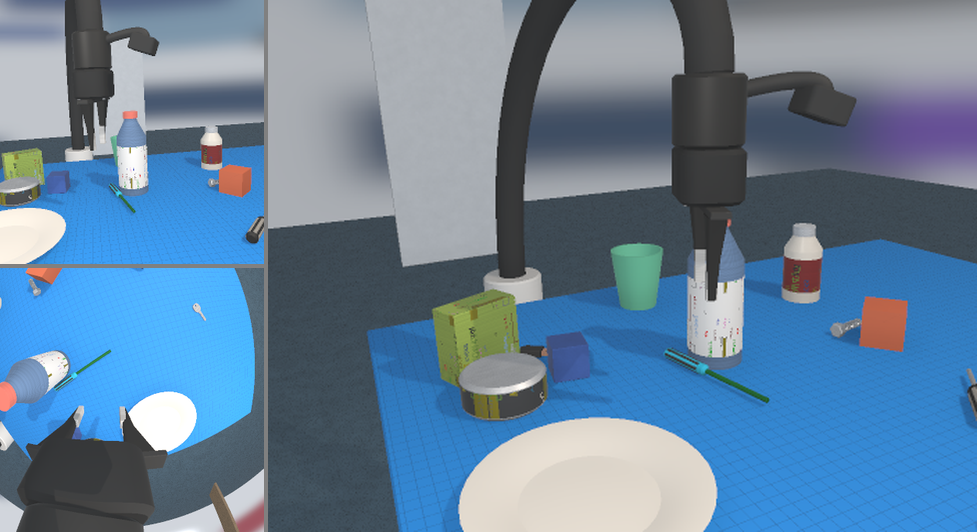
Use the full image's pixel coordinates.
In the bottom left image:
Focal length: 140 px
Q: how far is the block near (45, 268) off the gripper centerline, left or right in millimetres?
A: left 107
Q: What's the left-right separation from the fingertips to the plate near (164, 419) in millimetres?
A: right 136
Q: Measured only along the gripper's pointing direction, how far away from the fingertips is the plate near (164, 419) in millimetres? Just the number.
A: 115
Q: up or down, tool frame, gripper line to the plate near (164, 419), how far
(in millimetres)
A: down 95
Q: fingertips—the bolt near (35, 286) distance in millimetres? Just the number.
A: 277
Q: wrist cam says up or down from the gripper's centerline for the screwdriver near (75, 374)?
A: up
Q: how much do i slide the jaws over and up or down so they're lined up on the key near (198, 309)
(in millimetres)
A: right 190, up 160
Q: How far apart sideways are the gripper tips and the screwdriver near (75, 374), and in what direction in millimetres?
A: left 60
